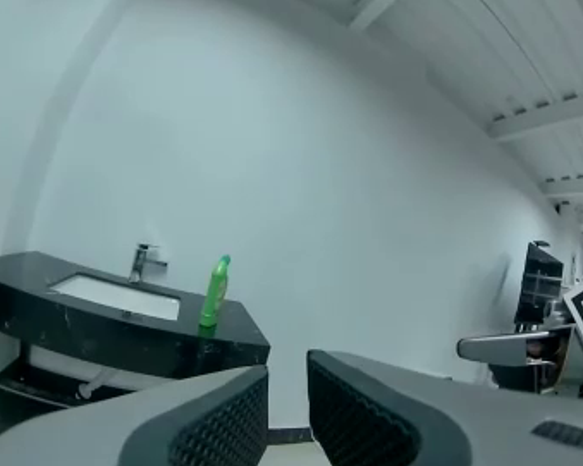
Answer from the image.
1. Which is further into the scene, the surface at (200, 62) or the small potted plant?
I can't spot any small potted plant.
2. How far from the camera would you say the bottle is?
30.2 inches or so.
